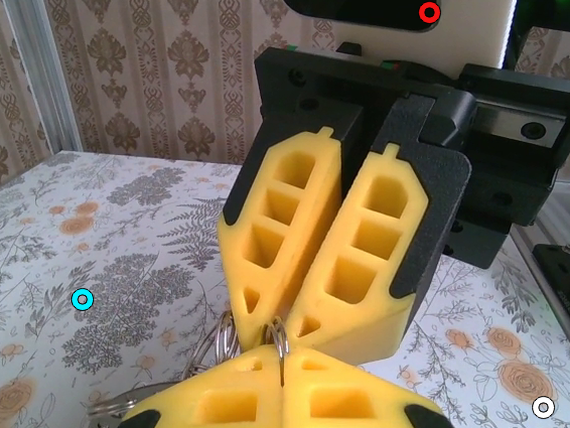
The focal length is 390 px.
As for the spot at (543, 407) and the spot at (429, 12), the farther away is the spot at (543, 407).
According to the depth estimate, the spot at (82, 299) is 14.7in from the camera.
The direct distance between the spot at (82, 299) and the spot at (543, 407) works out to 15.7in.
